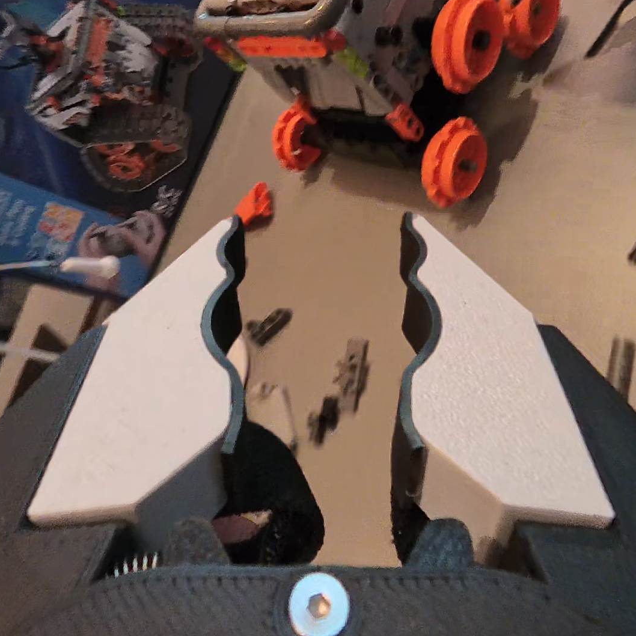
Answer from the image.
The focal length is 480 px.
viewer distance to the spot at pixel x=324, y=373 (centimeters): 27.3
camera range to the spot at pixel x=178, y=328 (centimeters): 9.2
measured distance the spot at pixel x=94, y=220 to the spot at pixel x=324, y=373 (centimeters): 21.7
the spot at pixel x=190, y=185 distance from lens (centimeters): 39.4
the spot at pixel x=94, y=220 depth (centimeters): 35.7
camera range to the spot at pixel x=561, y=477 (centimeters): 6.8
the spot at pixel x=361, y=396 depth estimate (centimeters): 25.5
